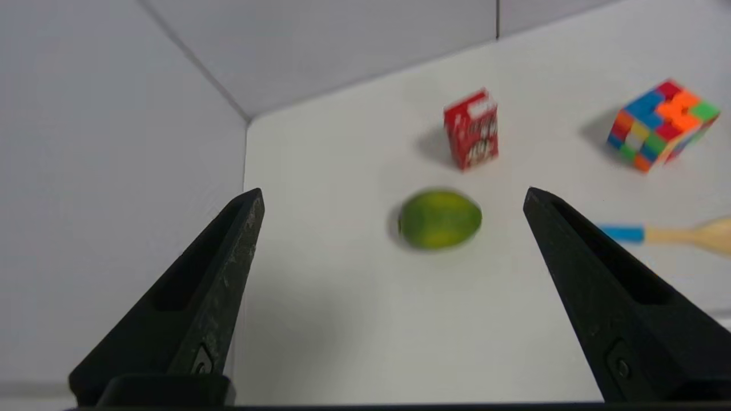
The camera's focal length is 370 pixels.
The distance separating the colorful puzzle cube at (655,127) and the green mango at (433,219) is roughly 22.3 cm.
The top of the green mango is 6.3 cm above the table.
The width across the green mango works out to 8.3 cm.
